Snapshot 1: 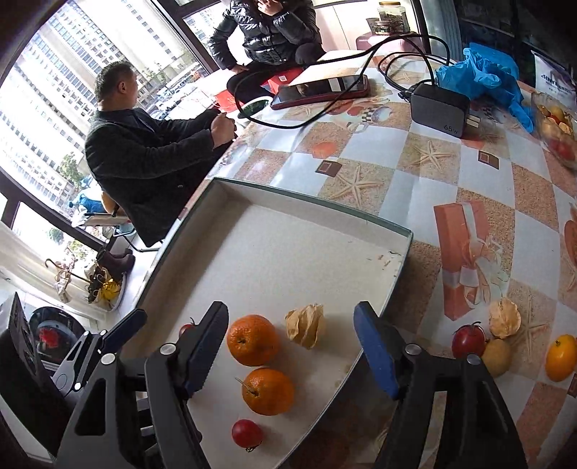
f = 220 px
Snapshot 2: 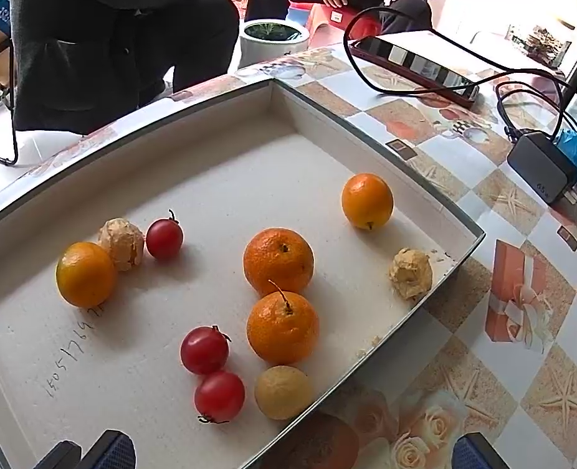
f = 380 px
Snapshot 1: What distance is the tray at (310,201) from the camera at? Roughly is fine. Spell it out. seventeen centimetres
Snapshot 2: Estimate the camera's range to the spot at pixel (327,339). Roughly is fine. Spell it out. twenty centimetres
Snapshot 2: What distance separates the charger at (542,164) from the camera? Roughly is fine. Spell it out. thirty-one centimetres
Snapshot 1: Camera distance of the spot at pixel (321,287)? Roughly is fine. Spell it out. seventeen centimetres
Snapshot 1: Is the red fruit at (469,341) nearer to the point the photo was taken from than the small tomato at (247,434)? yep
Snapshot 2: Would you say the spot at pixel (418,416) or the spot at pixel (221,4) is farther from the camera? the spot at pixel (221,4)
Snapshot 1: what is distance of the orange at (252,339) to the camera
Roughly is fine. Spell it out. fourteen centimetres
